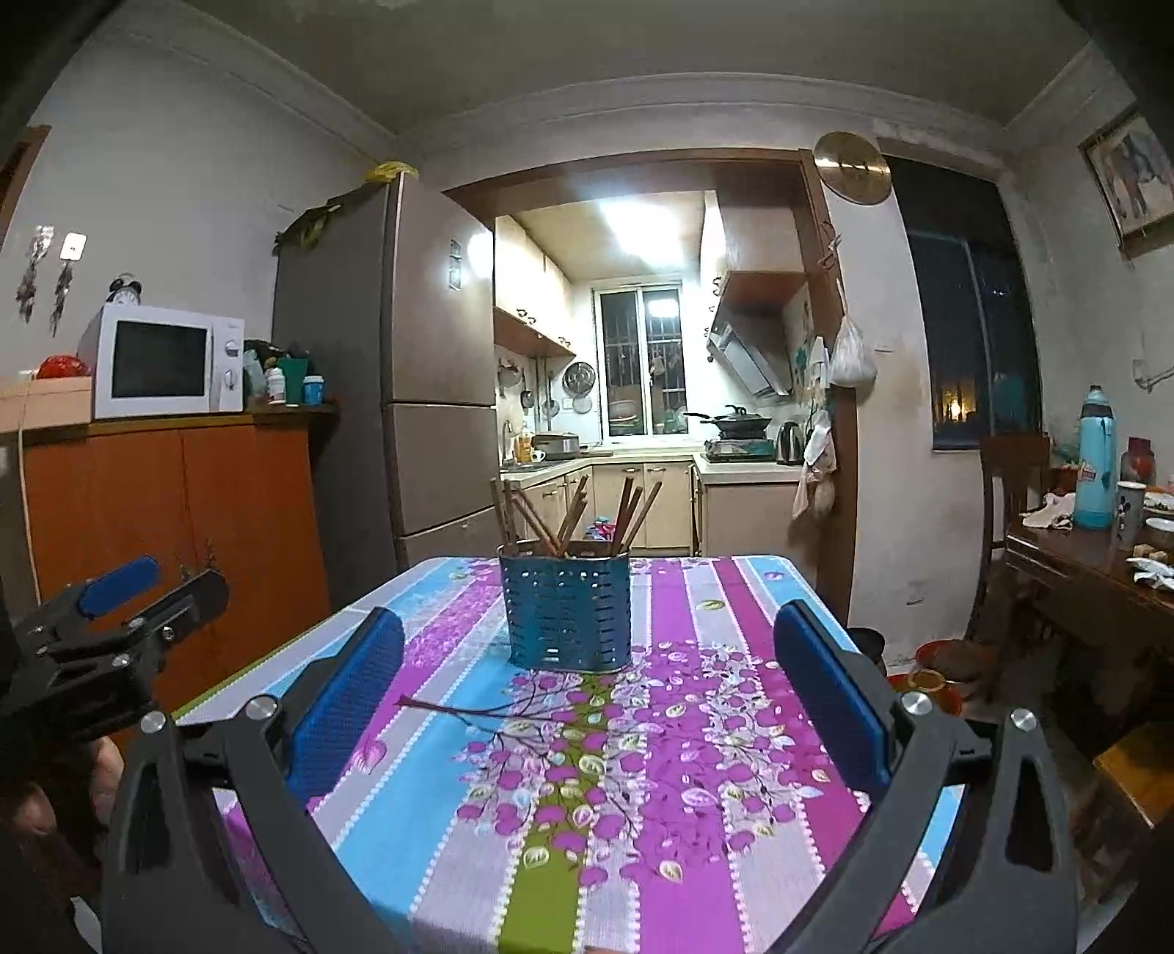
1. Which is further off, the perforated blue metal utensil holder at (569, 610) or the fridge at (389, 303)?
the fridge
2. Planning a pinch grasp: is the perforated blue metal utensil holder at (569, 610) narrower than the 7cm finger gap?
no
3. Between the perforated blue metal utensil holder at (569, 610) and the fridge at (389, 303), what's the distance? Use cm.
96.4cm
